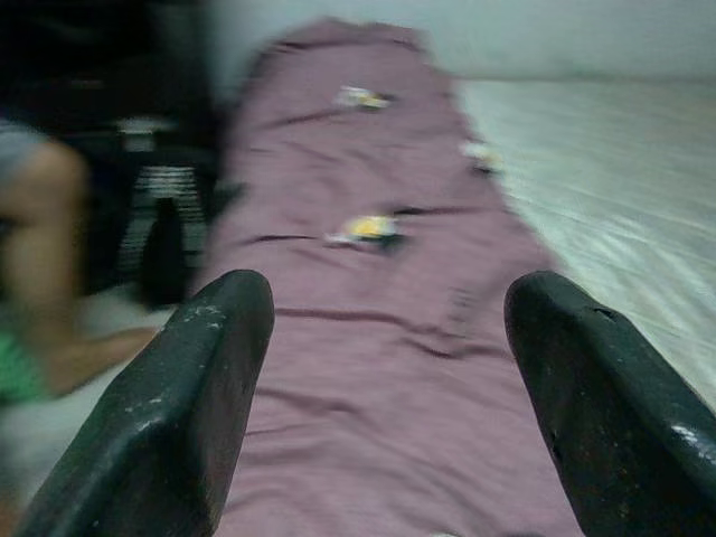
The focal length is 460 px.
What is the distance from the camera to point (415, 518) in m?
0.357

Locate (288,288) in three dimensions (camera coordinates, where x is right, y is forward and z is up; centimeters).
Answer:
(-9.1, 56.6, -2.3)

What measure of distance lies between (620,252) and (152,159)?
2.958 ft

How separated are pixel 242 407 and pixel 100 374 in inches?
40.12

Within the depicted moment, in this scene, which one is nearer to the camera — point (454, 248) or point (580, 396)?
point (580, 396)

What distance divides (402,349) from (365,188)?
0.340 metres

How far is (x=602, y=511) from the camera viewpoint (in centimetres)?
6.6

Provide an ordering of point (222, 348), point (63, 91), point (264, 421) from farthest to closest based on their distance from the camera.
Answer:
point (63, 91) > point (264, 421) > point (222, 348)

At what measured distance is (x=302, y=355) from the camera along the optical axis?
0.478 m

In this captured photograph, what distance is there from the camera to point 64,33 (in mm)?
815

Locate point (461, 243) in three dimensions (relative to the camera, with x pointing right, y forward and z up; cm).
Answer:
(13.8, 62.6, 3.6)

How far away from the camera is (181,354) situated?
0.210 ft

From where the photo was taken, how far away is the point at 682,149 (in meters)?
0.963

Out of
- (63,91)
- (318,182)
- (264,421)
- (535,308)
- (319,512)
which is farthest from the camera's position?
(63,91)

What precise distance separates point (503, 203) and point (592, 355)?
705 millimetres

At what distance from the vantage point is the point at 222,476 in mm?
72

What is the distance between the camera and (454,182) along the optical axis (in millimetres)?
761

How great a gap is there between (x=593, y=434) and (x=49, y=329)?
1.000 meters

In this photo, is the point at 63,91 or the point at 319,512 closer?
the point at 319,512

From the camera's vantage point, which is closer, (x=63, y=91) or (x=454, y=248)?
(x=454, y=248)

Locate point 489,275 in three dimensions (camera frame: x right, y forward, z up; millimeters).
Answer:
(160, 567, -8)

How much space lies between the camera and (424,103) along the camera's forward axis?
101.4 centimetres

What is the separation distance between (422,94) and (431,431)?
837 millimetres
